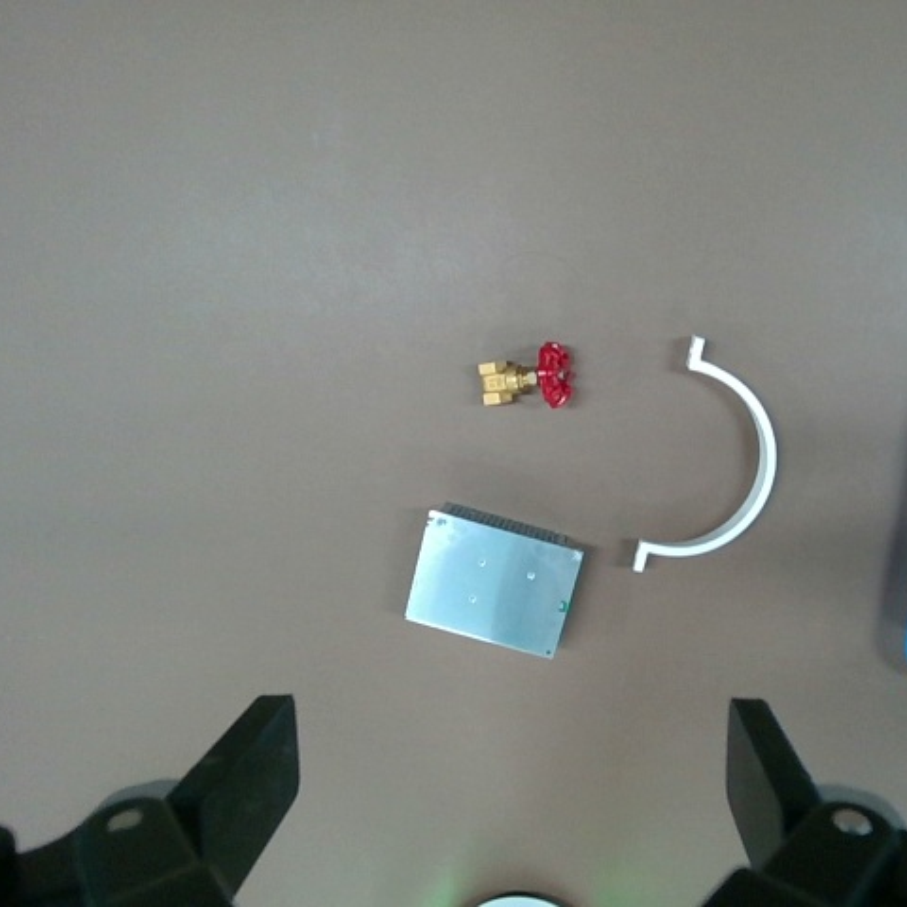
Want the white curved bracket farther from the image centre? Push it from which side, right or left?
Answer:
left
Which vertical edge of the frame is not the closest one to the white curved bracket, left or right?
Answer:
left
